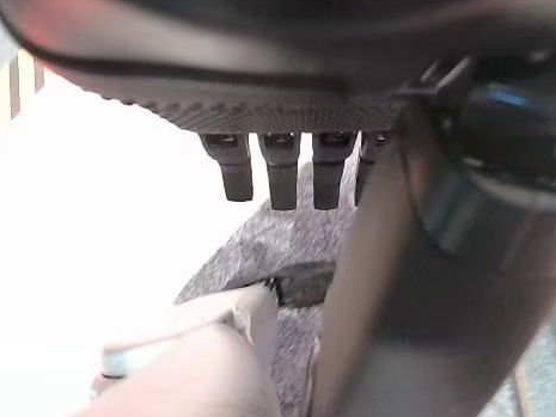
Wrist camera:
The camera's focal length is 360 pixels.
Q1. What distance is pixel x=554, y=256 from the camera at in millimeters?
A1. 51 mm.

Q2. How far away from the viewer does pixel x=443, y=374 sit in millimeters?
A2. 69 mm.

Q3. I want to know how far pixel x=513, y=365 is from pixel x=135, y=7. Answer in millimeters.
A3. 88 mm.

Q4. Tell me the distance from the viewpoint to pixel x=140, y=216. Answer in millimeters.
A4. 606 mm.

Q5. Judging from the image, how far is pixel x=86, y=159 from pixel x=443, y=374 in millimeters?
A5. 673 mm.

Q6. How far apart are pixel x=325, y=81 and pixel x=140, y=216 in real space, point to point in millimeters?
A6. 595 mm.

